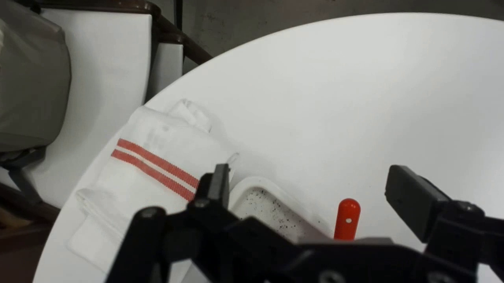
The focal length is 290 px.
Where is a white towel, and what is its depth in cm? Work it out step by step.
Position in the image: (167, 152)
Edges: (87, 216), (210, 123)
Span in pixels = sqrt((210 - 87)**2 + (216 - 123)**2) = 154 px
Actual span ~ 17.2 cm
Distance from the camera = focal length * actual span / span in pixels = 290 * 17.2 / 154 = 32.4 cm
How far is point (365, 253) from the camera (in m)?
0.092
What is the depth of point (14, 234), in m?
0.541
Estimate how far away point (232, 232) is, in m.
0.091
